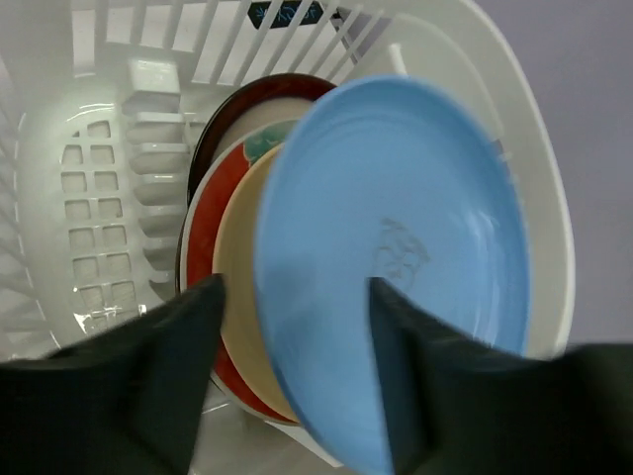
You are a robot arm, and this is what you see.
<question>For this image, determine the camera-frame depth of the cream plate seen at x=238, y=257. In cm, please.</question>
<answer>21.9 centimeters</answer>
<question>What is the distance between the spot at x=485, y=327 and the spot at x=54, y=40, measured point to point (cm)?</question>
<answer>31.9 centimeters</answer>
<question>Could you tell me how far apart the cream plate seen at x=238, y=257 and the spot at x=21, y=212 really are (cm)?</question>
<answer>16.3 centimeters</answer>
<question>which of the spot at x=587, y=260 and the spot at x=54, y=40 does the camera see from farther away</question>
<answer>the spot at x=587, y=260</answer>
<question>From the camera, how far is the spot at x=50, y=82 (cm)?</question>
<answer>26.1 centimeters</answer>
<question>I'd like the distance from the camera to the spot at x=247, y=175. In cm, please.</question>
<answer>22.9 centimeters</answer>
